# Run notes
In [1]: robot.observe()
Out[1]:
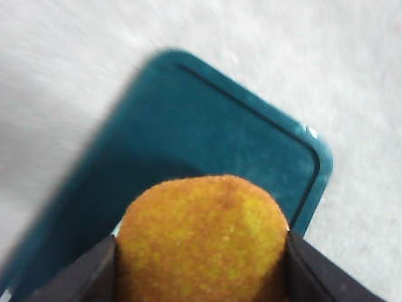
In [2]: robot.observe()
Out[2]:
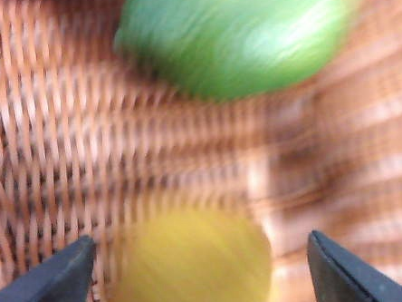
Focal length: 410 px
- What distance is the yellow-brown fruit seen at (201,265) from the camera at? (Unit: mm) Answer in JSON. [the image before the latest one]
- {"estimate_mm": 104}
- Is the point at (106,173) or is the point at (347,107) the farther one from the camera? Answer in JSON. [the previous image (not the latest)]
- {"estimate": "point at (347,107)"}
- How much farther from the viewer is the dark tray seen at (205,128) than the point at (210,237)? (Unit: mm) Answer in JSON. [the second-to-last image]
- {"estimate_mm": 205}
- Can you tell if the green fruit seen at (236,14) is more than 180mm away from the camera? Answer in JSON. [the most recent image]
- {"estimate": false}
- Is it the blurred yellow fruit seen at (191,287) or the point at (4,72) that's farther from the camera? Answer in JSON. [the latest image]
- {"estimate": "point at (4,72)"}
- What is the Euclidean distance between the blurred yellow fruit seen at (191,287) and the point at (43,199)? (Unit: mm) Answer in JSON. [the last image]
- {"estimate_mm": 76}
